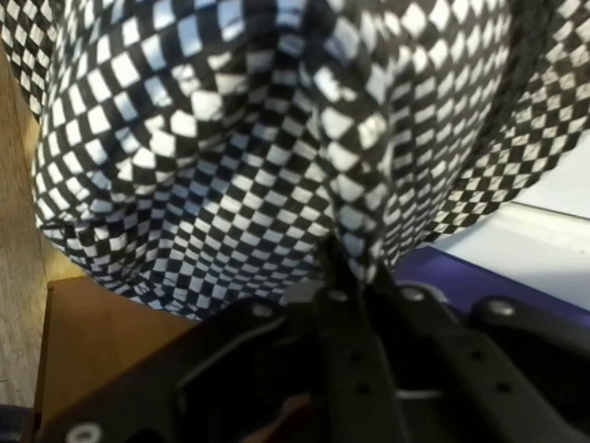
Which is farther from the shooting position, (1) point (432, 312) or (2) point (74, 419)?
(1) point (432, 312)

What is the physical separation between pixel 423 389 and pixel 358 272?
3.7 cm

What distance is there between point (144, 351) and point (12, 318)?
24.45 inches

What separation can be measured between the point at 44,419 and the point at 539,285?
2.400 ft

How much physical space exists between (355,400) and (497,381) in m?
0.03

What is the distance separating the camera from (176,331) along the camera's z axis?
1.07 m

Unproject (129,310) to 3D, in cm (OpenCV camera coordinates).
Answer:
(-37.9, 20.4, 119.6)

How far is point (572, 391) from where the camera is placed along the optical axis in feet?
0.37

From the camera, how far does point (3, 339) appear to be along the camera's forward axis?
4.571ft

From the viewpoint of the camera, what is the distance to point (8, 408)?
4.727 feet

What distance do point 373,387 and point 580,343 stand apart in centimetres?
5.0

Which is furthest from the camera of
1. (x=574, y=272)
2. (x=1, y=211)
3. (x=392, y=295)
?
(x=1, y=211)

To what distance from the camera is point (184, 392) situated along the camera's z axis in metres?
0.09

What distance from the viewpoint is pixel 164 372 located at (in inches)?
3.86

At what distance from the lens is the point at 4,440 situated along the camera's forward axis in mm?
1413

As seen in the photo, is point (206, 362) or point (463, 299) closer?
point (206, 362)

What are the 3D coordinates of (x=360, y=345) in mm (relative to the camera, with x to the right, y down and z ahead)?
(12, 23, 102)

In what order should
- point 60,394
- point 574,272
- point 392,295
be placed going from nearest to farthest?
point 392,295
point 574,272
point 60,394

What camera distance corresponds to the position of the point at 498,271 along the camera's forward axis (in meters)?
0.42

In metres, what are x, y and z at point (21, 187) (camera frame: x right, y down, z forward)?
(-0.703, -0.087, 1.323)

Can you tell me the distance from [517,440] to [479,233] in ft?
1.22

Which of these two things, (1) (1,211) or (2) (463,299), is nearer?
(2) (463,299)

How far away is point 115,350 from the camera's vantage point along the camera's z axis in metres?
1.01
